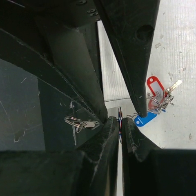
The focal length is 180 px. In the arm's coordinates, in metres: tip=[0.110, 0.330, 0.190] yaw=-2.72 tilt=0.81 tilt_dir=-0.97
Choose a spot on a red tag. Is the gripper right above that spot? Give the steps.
Red tag: pixel (155, 87)
Spot straight below the gripper: (139, 99)
Gap right in the picture ~ 0.028 m
Gap up in the picture ~ 0.024 m
Picture right, in the arm's axes = (cos(yaw), sin(yaw)) = (cos(-2.72), sin(-2.72)) = (-0.912, -0.409)
Picture up, in the arm's axes = (-sin(yaw), cos(yaw)) = (0.409, -0.912)
Move = gap right * picture right + gap up * picture up = 0.028 * (-0.912, -0.409) + 0.024 * (0.409, -0.912) = (-0.016, -0.033) m
Goal = tip + move = (0.110, 0.330) + (-0.016, -0.033) = (0.094, 0.297) m
Distance to move = sqrt((-0.016)**2 + (-0.033)**2) = 0.037 m
Lined up (within 0.02 m)? 0.037 >= 0.02, so no
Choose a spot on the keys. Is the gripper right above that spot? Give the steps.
Keys: pixel (163, 96)
Spot straight below the gripper: (139, 99)
Gap right in the picture ~ 0.044 m
Gap up in the picture ~ 0.007 m
Picture right, in the arm's axes = (cos(yaw), sin(yaw)) = (cos(-2.72), sin(-2.72)) = (-0.912, -0.409)
Picture up, in the arm's axes = (-sin(yaw), cos(yaw)) = (0.409, -0.912)
Move = gap right * picture right + gap up * picture up = 0.044 * (-0.912, -0.409) + 0.007 * (0.409, -0.912) = (-0.037, -0.024) m
Goal = tip + move = (0.110, 0.330) + (-0.037, -0.024) = (0.073, 0.306) m
Distance to move = sqrt((-0.037)**2 + (-0.024)**2) = 0.044 m
Lined up (within 0.02 m)? 0.044 >= 0.02, so no
